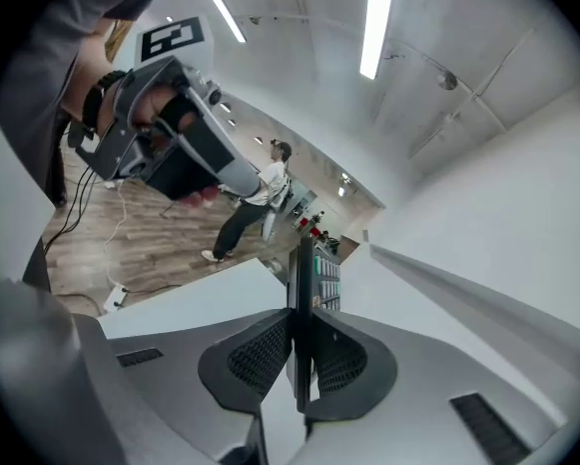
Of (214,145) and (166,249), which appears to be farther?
(166,249)

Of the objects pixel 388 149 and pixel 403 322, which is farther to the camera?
pixel 388 149

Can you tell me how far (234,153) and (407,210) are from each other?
6.808 ft

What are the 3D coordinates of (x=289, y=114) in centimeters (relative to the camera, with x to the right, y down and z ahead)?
(-3.7, -222.2, 242.8)

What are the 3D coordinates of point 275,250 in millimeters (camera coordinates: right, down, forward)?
(-324, 388, 3234)

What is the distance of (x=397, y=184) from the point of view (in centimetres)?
187.6

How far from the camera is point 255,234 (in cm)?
319.2

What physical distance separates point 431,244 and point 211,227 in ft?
8.548

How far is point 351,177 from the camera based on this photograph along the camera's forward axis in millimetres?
2127

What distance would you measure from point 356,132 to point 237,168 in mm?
2728

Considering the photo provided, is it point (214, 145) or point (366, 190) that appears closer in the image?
point (214, 145)

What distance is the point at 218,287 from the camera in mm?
517

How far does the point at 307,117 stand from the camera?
91.16 inches

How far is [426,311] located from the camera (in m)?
0.571

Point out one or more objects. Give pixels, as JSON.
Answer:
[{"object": "calculator", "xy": [303, 272]}]

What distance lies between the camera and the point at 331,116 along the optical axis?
217.3 centimetres

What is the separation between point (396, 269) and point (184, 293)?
1.481 m

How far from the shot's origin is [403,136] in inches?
68.32
